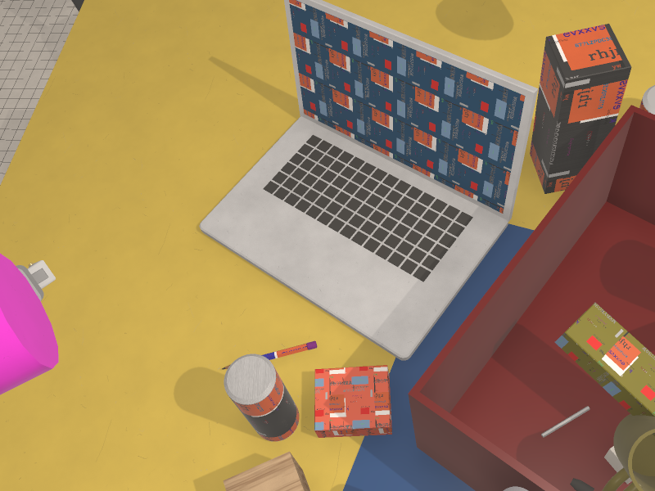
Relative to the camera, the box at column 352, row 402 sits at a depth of 78.8 cm.
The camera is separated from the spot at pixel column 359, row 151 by 99.0 cm.
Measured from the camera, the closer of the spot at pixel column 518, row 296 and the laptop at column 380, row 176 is the spot at pixel column 518, row 296.
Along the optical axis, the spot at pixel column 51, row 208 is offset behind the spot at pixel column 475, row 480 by 32.4 cm.
